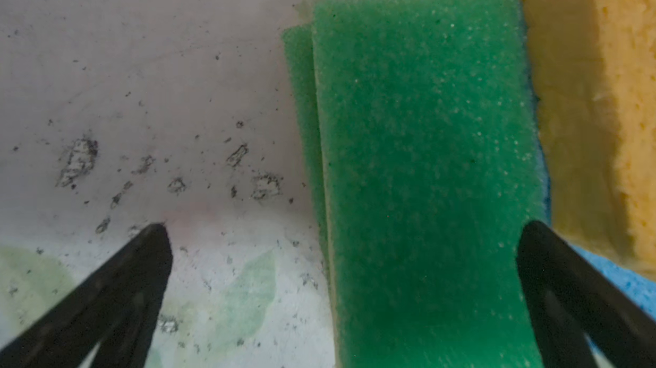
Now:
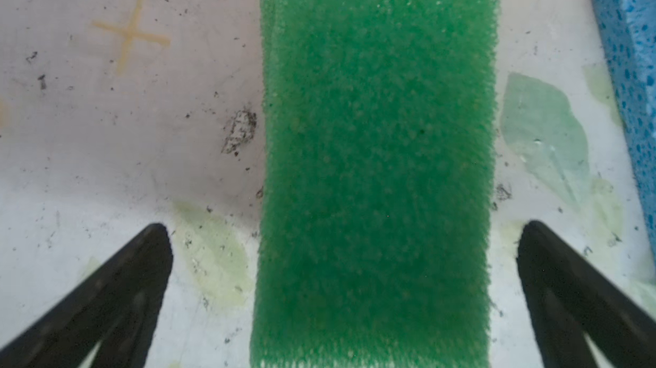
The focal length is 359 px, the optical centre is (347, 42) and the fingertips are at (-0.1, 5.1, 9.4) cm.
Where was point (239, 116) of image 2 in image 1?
[78, 145]
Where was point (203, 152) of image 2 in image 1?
[34, 188]
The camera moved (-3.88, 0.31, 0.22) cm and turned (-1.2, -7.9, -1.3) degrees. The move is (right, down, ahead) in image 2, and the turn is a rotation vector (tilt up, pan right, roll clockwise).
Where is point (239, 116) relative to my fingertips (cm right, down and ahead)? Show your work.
Match in image 1: (78, 145)
Lens distortion: small
Without the rotation = (78, 145) rotated by (1.2, 7.9, 1.3) degrees = (148, 123)
Shift in x = 148 - 239 = -91 px
Pixels from centre = 148 - 347 = -199 px
Depth = (focal length × move right - pixels from centre × move ahead) / shift = (359 × (-3.88) - (-199) × 0.22) / (-91) = (-1392.92 - (-43.78)) / (-91) = -1349.14 / (-91) = 14.8 cm
Right of the camera ≈ -4.4 cm
Down from the camera ≈ 2.9 cm
Offset = (right, down, depth) - fingertips = (-4.4, 2.9, 14.8) - (-0.1, 5.1, 9.4) = (-4.3, -2.2, 5.4) cm
If I closed now, would that point be between the fingertips? no
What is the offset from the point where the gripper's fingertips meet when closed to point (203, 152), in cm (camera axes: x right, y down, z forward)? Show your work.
Match in image 1: (34, 188)
Lens distortion: small
Without the rotation = (34, 188) rotated by (1.2, 7.9, 1.3) degrees = (111, 159)
Shift in x = 111 - 203 = -92 px
Pixels from centre = 111 - 347 = -236 px
Depth = (focal length × move right - pixels from centre × move ahead) / shift = (359 × (-3.88) - (-236) × 0.22) / (-92) = (-1392.92 - (-51.92)) / (-92) = -1341 / (-92) = 14.6 cm
Right of the camera ≈ -5.8 cm
Down from the camera ≈ 4.2 cm
Offset = (right, down, depth) - fingertips = (-5.8, 4.2, 14.6) - (-0.1, 5.1, 9.4) = (-5.7, -0.9, 5.2) cm
If I closed now, would that point be between the fingertips? no
